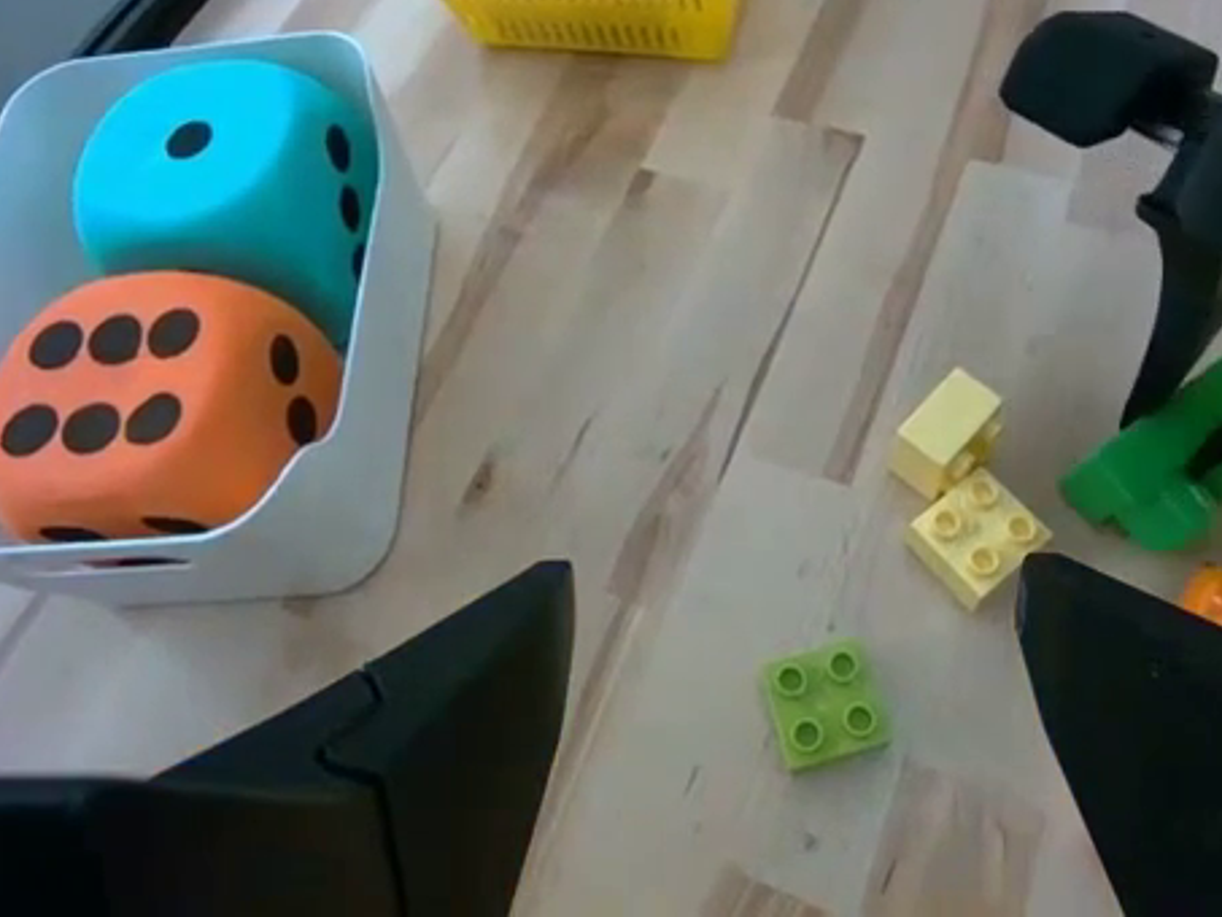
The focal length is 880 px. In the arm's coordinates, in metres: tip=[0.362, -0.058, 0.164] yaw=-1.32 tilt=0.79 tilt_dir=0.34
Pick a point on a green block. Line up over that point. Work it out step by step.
Green block: at (826, 705)
Going straight down, the gripper lands at: (805, 738)
Gap right in the picture: about 0.007 m
Gap up in the picture: about 0.010 m
Picture right, in the arm's axes = (cos(yaw), sin(yaw)) = (cos(-1.32), sin(-1.32)) = (0.248, -0.969)
Picture up, in the arm's axes = (-sin(yaw), cos(yaw)) = (0.969, 0.248)
Move = gap right * picture right + gap up * picture up = 0.007 * (0.248, -0.969) + 0.010 * (0.969, 0.248) = (0.011, -0.004) m
New position = tip + move = (0.362, -0.058) + (0.011, -0.004) = (0.373, -0.062) m
Length of the move = sqrt(0.011^2 + (-0.004)^2) = 0.012 m
Lined up to begin with (within 0.02 m)? 0.012 < 0.02, so yes
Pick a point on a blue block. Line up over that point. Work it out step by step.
Blue block: at (227, 176)
Going straight down, the gripper lands at: (805, 738)
Gap right in the picture: about -0.180 m
Gap up in the picture: about 0.170 m
Picture right, in the arm's axes = (cos(yaw), sin(yaw)) = (cos(-1.32), sin(-1.32)) = (0.248, -0.969)
Picture up, in the arm's axes = (-sin(yaw), cos(yaw)) = (0.969, 0.248)
Move = gap right * picture right + gap up * picture up = -0.180 * (0.248, -0.969) + 0.170 * (0.969, 0.248) = (0.120, 0.217) m
New position = tip + move = (0.362, -0.058) + (0.120, 0.217) = (0.482, 0.159) m
Length of the move = sqrt(0.120^2 + 0.217^2) = 0.248 m
Lined up to begin with (within 0.02 m)? 0.248 >= 0.02, so no
